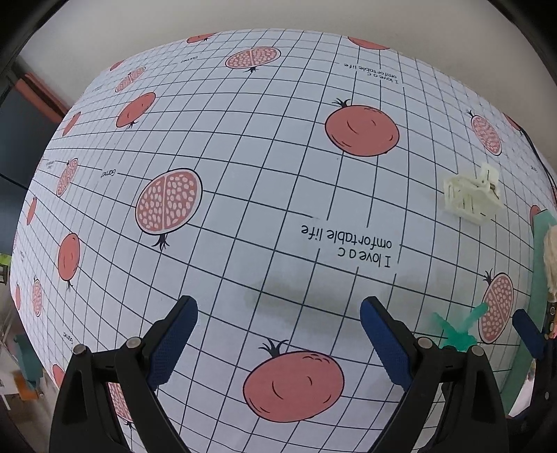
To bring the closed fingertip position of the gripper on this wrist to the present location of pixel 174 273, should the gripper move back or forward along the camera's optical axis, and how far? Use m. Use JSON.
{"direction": "forward", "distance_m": 0.020}

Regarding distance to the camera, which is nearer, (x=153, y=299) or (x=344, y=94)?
(x=153, y=299)

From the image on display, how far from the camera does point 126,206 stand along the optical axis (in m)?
0.170

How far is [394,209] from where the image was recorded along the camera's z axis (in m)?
0.142

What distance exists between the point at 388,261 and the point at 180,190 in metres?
0.171

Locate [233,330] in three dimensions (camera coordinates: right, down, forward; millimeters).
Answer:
(-31, 63, 137)

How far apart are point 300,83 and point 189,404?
317 mm

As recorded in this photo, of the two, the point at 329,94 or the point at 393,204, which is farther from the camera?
the point at 329,94

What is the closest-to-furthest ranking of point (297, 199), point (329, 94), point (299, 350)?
point (299, 350)
point (297, 199)
point (329, 94)

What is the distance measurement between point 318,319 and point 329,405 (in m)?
0.069

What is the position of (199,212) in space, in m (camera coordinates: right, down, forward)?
(-0.061, -0.022, 0.158)

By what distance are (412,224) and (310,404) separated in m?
0.153

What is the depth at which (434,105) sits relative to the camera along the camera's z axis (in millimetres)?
160

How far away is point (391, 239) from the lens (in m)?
0.138

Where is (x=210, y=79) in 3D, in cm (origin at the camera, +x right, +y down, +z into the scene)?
(-8.2, -19.5, 19.6)

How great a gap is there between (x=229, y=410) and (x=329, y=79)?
0.322m

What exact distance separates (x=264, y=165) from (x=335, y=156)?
0.185ft

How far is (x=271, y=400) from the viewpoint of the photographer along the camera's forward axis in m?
0.123

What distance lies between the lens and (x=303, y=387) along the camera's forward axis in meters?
0.124

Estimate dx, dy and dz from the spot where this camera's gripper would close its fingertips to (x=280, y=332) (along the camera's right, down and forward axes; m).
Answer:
(0.002, 0.026, 0.004)

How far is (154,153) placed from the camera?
0.179 meters

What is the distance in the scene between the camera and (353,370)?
0.402ft

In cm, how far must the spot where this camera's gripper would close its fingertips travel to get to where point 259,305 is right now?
1.7

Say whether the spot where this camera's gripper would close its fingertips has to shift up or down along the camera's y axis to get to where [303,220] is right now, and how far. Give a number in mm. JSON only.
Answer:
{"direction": "up", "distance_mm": 49}

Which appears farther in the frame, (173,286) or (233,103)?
(233,103)

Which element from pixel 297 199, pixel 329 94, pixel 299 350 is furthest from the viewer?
pixel 329 94

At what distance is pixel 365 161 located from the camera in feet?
0.501
